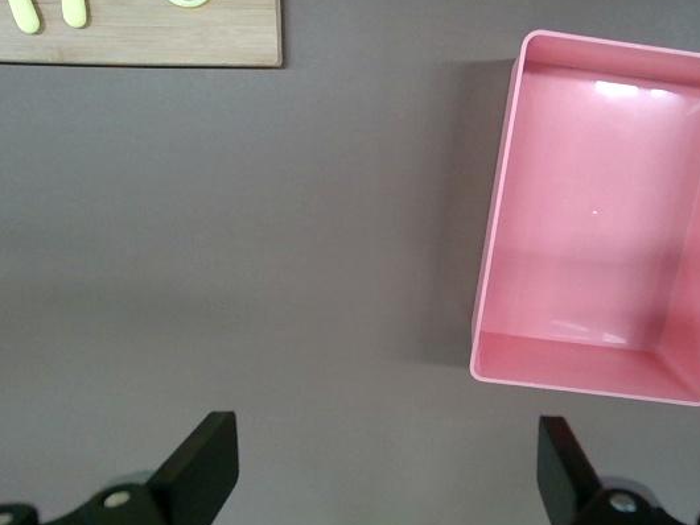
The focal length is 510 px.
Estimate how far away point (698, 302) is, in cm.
53.1
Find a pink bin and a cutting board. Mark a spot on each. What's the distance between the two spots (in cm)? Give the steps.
Pink bin: at (641, 151), depth: about 54.0 cm
Cutting board: at (136, 29), depth: about 50.4 cm
Difference in the image plane: about 52.9 cm
Depth difference = 54.0 - 50.4 = 3.6 cm
Distance = sqrt(difference in the image plane^2 + depth difference^2) = sqrt(52.9^2 + 3.6^2) = 53.0 cm
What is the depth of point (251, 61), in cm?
51.2
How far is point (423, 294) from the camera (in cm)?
58.0
